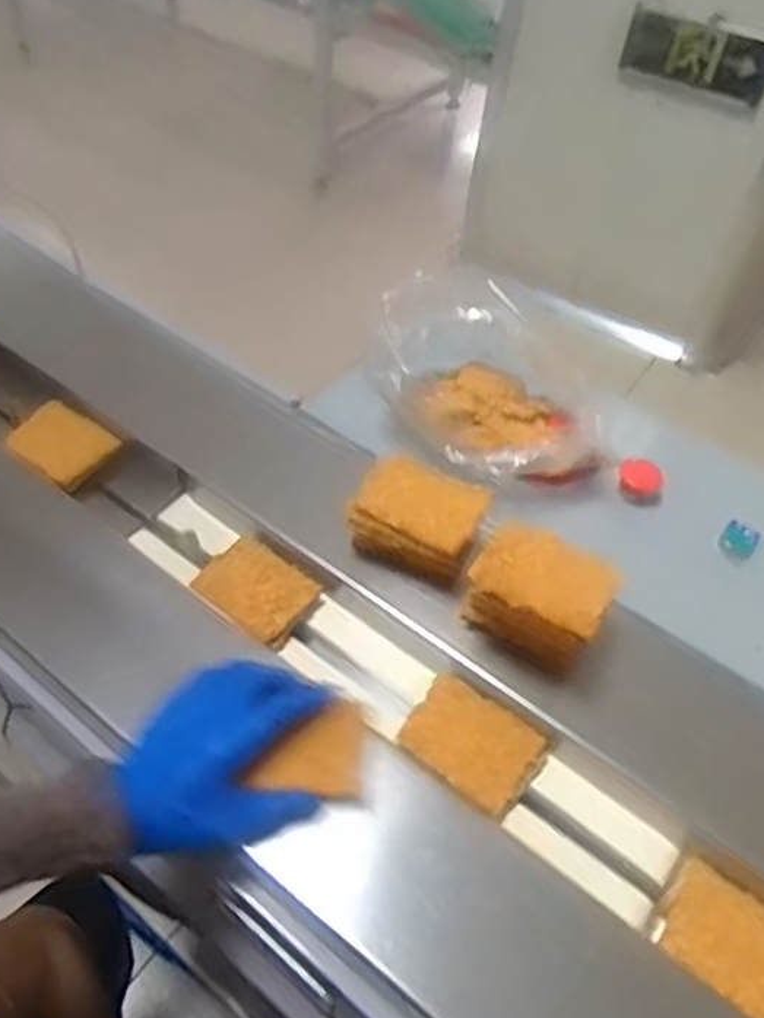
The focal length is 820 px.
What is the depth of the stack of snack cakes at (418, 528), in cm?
65.4
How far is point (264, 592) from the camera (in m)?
0.665
